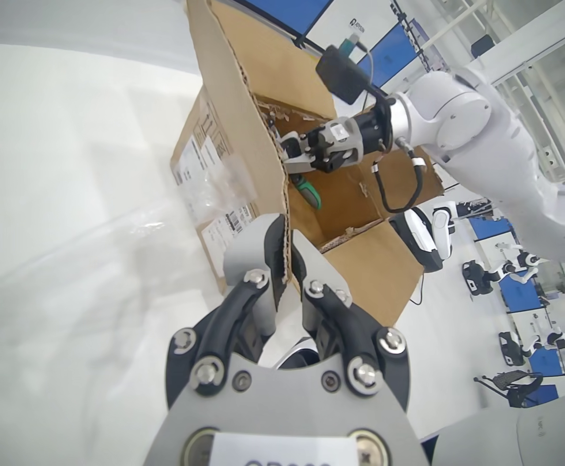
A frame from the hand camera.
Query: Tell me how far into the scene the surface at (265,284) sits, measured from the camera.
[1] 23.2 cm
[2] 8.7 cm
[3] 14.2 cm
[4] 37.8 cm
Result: [2] 8.7 cm
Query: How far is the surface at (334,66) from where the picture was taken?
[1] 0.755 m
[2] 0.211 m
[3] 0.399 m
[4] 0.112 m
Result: [2] 0.211 m
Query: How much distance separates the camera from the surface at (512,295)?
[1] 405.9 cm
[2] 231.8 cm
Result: [1] 405.9 cm
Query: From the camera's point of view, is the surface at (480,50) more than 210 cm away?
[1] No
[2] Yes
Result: [2] Yes
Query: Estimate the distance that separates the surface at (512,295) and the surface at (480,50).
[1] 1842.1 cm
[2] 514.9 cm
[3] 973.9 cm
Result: [2] 514.9 cm
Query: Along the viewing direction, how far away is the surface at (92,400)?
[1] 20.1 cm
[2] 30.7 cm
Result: [1] 20.1 cm
